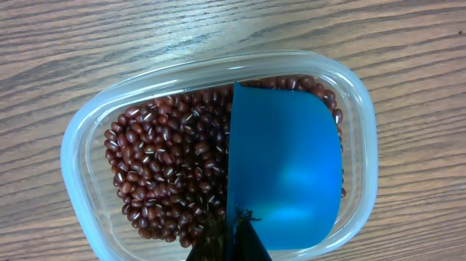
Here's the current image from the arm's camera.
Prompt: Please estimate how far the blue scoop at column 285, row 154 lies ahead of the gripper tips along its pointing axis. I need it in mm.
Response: About 22 millimetres

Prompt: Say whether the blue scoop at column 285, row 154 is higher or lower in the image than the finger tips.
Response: Higher

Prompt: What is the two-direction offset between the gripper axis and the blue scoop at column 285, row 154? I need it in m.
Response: Right 0.021 metres; up 0.021 metres

